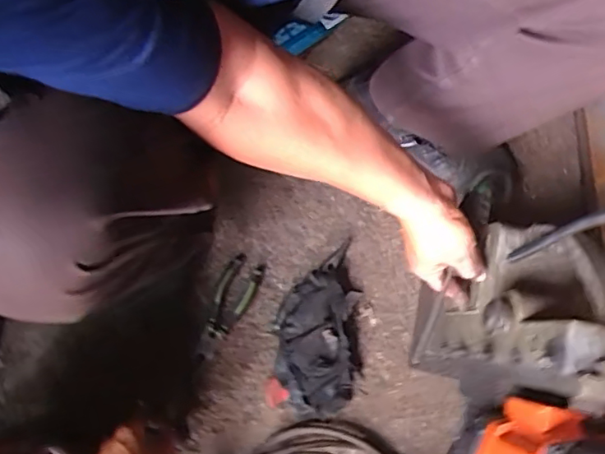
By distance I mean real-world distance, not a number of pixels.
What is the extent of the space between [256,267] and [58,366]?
0.31 m

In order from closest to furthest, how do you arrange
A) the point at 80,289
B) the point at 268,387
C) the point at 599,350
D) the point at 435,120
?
1. the point at 80,289
2. the point at 599,350
3. the point at 435,120
4. the point at 268,387

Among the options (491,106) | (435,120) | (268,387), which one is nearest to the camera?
(491,106)

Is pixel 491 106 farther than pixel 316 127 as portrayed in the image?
Yes

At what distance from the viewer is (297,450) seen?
79.6 centimetres

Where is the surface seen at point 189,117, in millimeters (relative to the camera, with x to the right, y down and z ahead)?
(-84, -82, 422)

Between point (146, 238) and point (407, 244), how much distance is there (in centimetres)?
30.5

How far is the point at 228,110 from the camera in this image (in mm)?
433

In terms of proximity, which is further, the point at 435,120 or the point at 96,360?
the point at 96,360

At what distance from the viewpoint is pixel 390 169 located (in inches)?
20.63

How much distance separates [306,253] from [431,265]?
28.2cm

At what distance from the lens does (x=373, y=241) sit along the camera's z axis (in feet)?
2.77

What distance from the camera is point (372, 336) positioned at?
2.690ft

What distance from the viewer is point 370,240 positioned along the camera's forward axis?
2.769 feet

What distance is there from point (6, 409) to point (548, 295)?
26.34 inches

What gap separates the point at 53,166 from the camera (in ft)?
1.12

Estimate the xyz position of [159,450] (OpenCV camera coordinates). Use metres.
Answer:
(-0.141, 0.221, 0.561)

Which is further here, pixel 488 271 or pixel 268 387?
pixel 268 387

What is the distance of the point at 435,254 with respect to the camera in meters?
0.57

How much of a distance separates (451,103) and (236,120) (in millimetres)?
287

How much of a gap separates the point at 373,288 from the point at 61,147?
1.852 ft

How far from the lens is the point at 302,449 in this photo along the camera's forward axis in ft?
2.62

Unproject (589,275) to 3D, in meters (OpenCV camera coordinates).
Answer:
(0.245, 0.041, 0.491)
